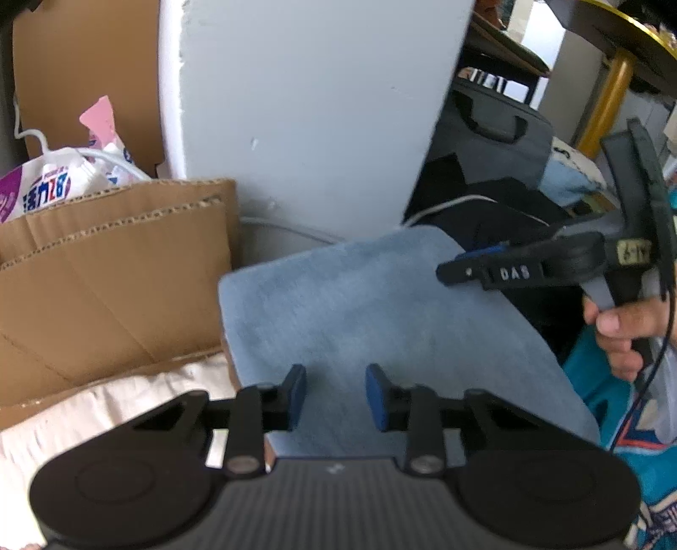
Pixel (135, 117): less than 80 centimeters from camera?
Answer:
Yes
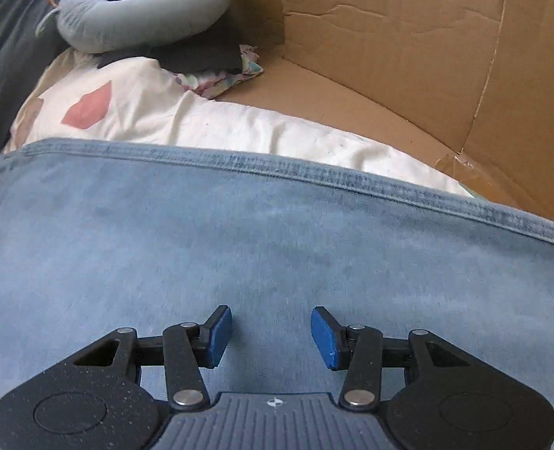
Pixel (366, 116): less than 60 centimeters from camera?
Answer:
Yes
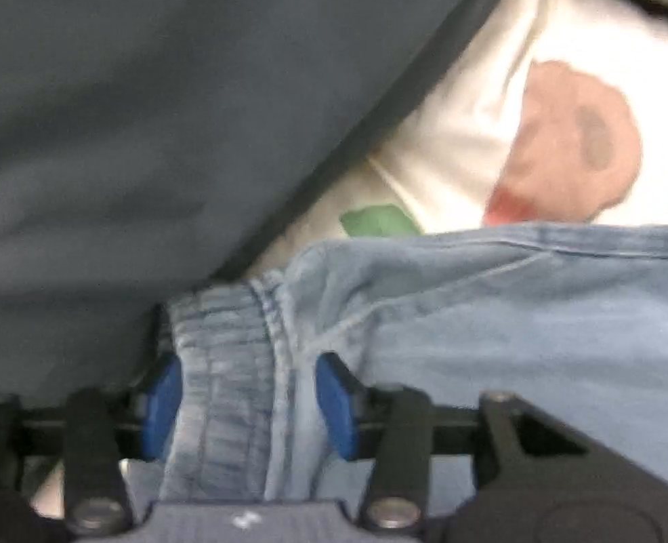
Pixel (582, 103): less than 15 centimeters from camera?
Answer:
No
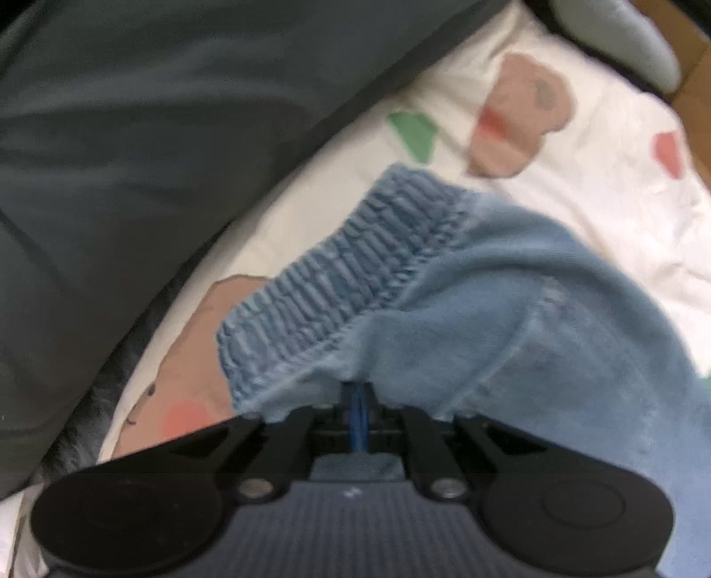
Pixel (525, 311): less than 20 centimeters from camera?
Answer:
Yes
